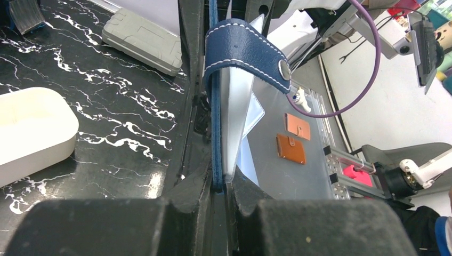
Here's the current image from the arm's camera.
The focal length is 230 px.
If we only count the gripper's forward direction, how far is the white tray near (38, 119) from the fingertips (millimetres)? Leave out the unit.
191
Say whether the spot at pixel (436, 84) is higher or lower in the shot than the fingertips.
higher
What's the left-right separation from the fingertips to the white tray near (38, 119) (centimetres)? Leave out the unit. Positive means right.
-32.3
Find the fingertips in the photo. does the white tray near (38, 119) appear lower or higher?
higher
